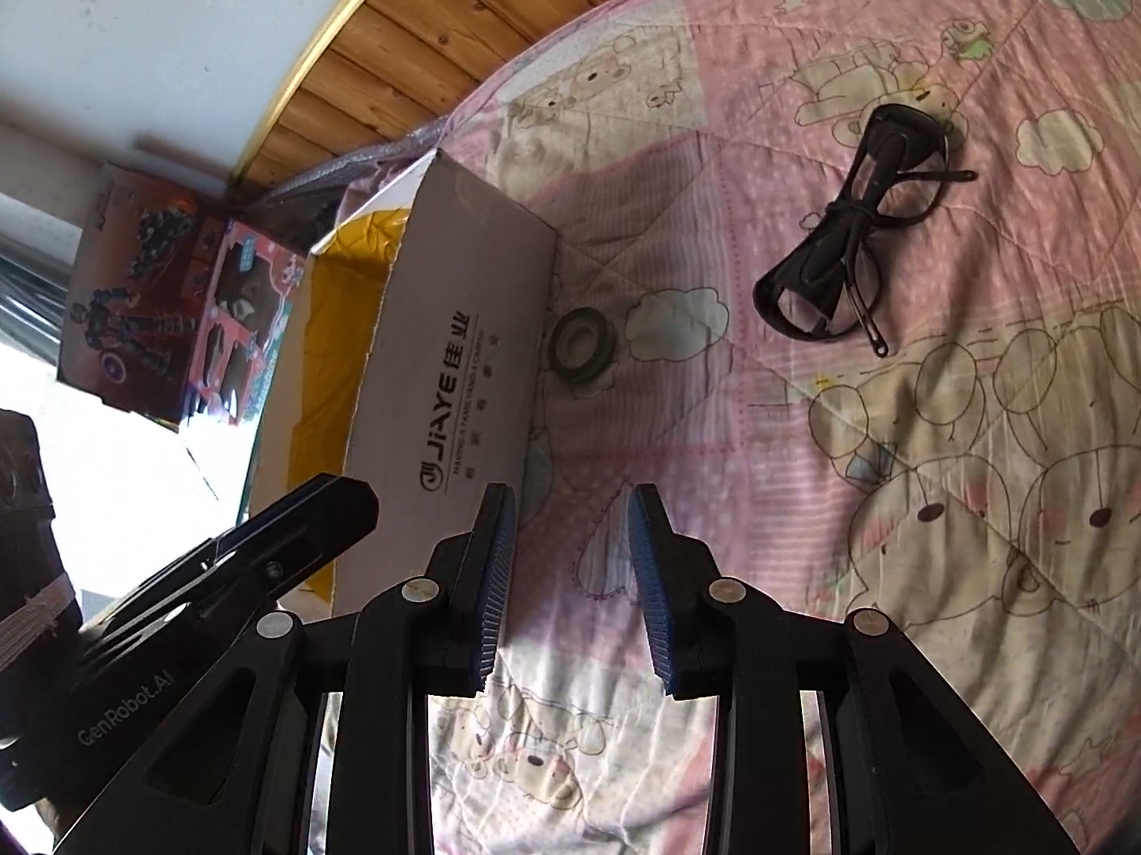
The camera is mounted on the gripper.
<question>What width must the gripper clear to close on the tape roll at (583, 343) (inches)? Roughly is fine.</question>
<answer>around 2 inches</answer>
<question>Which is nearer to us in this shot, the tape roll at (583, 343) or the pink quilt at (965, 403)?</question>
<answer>the pink quilt</answer>
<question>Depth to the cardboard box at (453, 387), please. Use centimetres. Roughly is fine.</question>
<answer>around 28 centimetres</answer>
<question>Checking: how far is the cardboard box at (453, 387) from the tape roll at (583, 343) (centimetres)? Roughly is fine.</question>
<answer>around 9 centimetres</answer>
